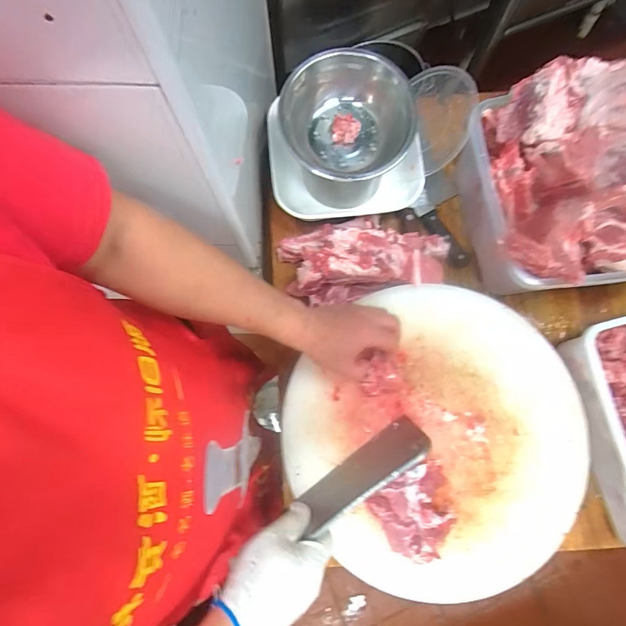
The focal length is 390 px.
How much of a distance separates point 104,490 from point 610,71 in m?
0.789

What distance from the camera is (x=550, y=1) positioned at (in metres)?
1.103

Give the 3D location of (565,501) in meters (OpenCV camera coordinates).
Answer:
(0.339, 0.253, 0.521)

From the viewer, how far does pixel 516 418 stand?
54.8cm

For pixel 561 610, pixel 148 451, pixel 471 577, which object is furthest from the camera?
pixel 561 610

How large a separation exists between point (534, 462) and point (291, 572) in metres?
0.363

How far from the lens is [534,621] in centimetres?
122.6

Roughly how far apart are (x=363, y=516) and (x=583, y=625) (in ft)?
4.261

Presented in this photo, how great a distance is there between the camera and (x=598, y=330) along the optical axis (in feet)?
1.867

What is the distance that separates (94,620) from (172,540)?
0.223ft

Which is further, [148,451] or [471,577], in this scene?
[471,577]

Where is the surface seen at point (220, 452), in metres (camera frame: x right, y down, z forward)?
(-0.087, 0.131, 0.364)

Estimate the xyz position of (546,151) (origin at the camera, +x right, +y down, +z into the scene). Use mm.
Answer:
(336, -233, 559)

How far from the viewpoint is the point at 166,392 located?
0.308m

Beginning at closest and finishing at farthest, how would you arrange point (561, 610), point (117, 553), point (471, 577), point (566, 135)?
point (117, 553) < point (471, 577) < point (566, 135) < point (561, 610)

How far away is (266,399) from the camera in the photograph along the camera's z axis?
1312mm

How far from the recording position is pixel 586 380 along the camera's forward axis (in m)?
0.573

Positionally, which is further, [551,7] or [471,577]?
[551,7]

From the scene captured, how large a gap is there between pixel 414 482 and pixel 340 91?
0.561m

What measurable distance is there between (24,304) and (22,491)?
97 millimetres

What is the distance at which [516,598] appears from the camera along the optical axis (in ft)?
4.169

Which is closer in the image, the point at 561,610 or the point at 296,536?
the point at 296,536

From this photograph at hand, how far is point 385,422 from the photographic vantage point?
0.537 m
